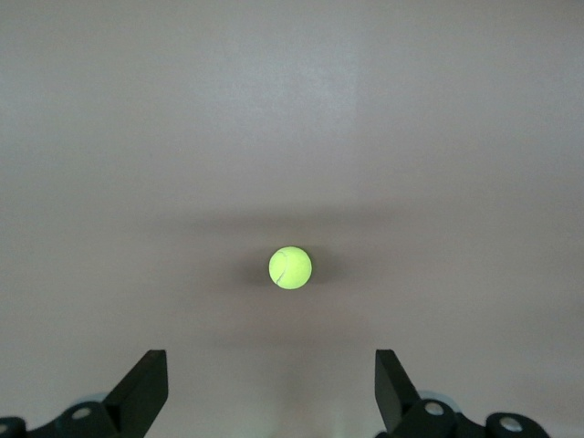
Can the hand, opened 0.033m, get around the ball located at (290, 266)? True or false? False.
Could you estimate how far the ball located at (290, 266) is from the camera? About 0.51m.
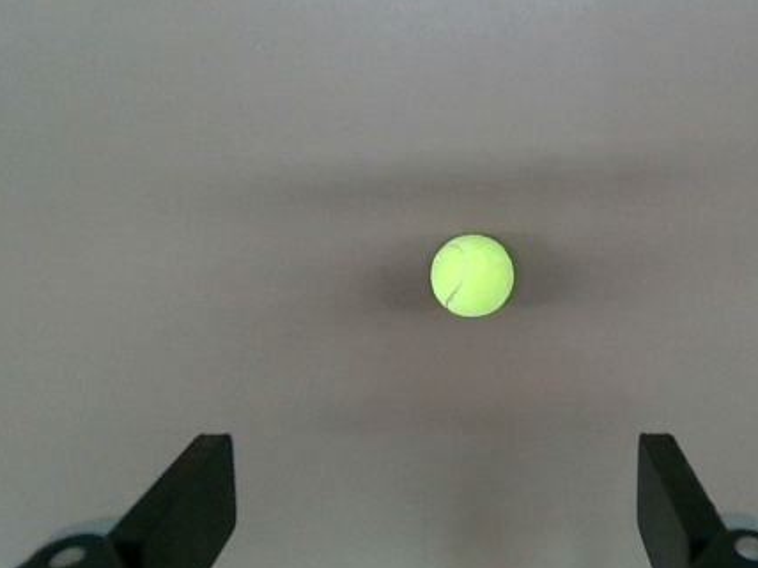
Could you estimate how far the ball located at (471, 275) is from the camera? About 0.51m.
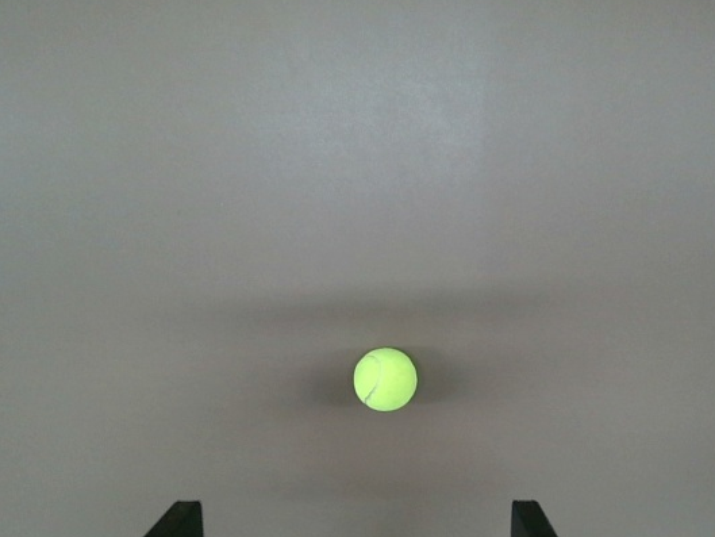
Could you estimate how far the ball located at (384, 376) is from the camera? About 0.51m.
